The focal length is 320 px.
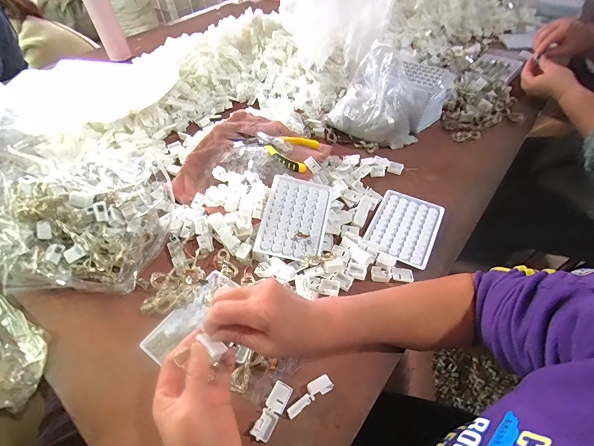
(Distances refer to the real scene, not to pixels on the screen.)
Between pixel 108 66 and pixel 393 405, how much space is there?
970mm

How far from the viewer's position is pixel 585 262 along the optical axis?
0.798 m

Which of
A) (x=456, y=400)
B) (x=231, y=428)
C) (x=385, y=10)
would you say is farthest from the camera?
(x=456, y=400)

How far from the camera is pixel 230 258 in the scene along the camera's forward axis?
0.468 meters

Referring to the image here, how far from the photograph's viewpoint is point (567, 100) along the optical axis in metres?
0.700

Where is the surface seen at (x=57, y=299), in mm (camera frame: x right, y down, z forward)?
(-332, 106, 438)

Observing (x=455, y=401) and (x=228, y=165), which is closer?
(x=228, y=165)

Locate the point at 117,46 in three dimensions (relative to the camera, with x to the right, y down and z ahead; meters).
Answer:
(-0.545, -0.537, 0.959)

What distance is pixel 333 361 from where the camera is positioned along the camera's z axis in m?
0.355

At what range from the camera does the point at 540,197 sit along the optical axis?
0.782 metres

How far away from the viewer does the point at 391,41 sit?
86.8 cm

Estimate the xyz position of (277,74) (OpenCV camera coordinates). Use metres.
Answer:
(-0.050, -0.375, 0.797)

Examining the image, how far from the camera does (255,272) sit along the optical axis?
443 mm

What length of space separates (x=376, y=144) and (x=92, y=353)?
565mm

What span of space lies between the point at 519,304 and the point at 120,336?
1.453 feet

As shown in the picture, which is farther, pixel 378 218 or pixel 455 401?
pixel 455 401

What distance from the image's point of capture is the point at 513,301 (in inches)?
11.95

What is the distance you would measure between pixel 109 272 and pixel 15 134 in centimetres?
38.3

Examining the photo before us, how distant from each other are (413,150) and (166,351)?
1.800 ft

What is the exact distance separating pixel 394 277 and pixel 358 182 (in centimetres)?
19.5

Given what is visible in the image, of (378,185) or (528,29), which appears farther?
(528,29)

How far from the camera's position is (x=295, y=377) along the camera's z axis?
0.358m

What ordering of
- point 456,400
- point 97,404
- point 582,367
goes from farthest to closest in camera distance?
point 456,400 > point 97,404 > point 582,367
